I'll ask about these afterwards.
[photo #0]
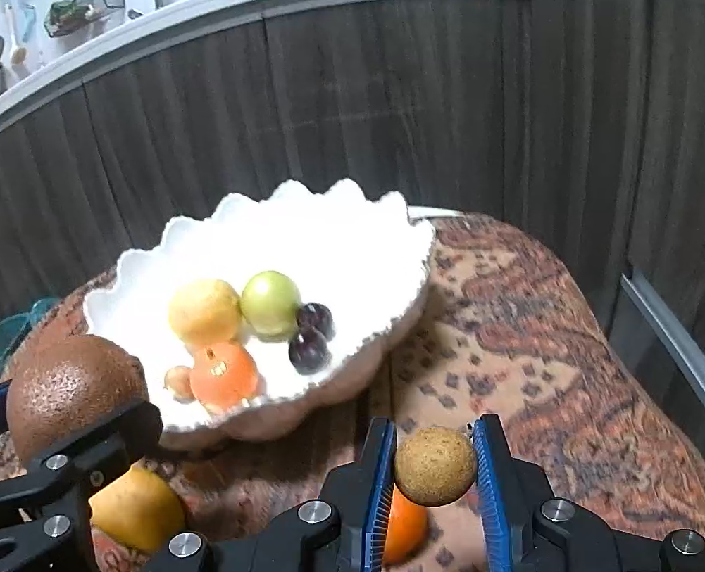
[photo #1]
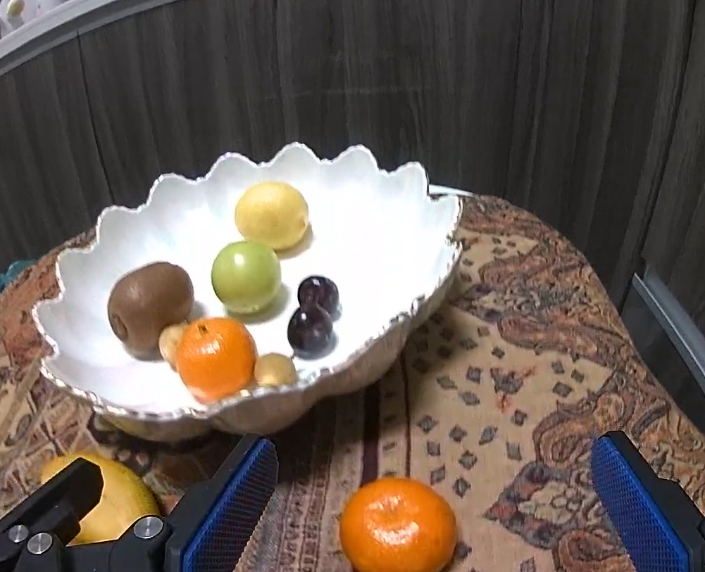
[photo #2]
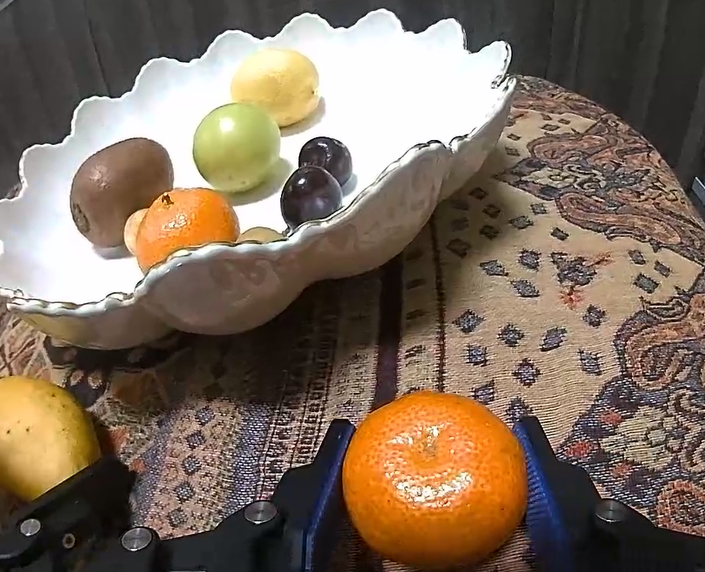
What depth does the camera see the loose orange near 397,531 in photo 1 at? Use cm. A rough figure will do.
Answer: 14 centimetres from the camera.
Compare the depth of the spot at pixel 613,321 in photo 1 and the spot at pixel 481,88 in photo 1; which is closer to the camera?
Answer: The spot at pixel 613,321 in photo 1, by the look of it.
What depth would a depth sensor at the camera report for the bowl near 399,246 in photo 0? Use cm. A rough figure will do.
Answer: Looks like 33 centimetres.
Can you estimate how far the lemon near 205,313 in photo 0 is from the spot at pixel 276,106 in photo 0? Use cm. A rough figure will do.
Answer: I get 53 centimetres.
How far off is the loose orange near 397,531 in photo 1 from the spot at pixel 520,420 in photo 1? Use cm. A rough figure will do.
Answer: Around 10 centimetres.
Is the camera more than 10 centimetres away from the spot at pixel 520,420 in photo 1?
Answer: yes
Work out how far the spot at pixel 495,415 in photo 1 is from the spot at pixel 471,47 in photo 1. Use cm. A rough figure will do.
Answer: My estimate is 62 centimetres.
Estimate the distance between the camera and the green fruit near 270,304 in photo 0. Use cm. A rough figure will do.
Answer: It's about 30 centimetres away.
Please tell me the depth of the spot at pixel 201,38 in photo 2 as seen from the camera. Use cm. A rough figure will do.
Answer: About 62 centimetres from the camera.
